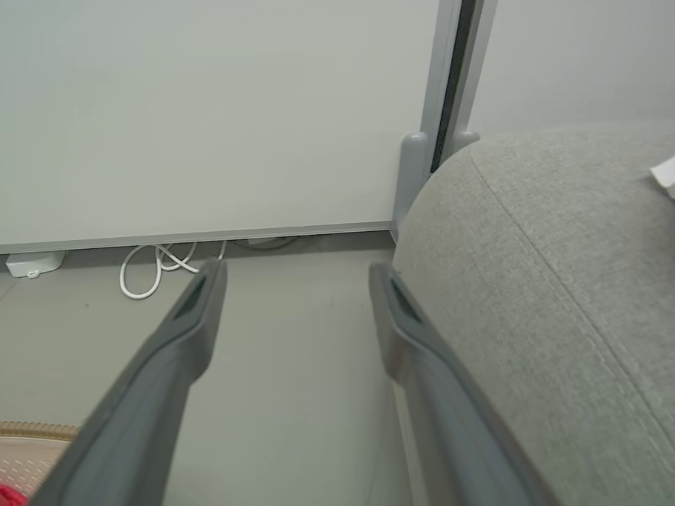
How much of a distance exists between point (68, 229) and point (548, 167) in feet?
2.310

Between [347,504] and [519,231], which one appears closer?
[519,231]

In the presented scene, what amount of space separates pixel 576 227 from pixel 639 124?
175 mm

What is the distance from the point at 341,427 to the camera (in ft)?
1.510

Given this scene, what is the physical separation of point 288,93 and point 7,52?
1.230 ft

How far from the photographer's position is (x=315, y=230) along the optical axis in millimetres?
668

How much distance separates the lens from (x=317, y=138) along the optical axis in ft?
1.831

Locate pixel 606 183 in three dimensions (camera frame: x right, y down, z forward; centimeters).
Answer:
(15.1, -3.9, 21.6)

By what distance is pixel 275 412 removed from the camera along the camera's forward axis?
0.469m

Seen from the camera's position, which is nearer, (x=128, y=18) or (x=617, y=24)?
(x=128, y=18)

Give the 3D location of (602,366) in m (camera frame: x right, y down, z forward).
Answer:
(0.101, 0.043, 0.145)

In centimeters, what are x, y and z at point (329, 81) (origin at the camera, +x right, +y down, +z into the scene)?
(-1.3, -24.1, 50.7)

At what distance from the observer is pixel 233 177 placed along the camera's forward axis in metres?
0.577

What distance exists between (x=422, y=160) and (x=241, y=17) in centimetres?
33.7

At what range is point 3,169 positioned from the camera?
0.510 metres

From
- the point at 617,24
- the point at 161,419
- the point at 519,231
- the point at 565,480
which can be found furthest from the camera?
the point at 617,24

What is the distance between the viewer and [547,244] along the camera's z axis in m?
0.196

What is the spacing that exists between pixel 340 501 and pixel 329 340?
21.8 cm

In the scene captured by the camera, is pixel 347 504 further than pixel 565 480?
Yes

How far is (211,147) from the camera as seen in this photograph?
542 mm

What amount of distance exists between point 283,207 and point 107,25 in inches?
13.85

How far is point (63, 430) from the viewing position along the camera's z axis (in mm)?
277

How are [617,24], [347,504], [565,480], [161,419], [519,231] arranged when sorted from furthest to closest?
[617,24]
[347,504]
[519,231]
[565,480]
[161,419]
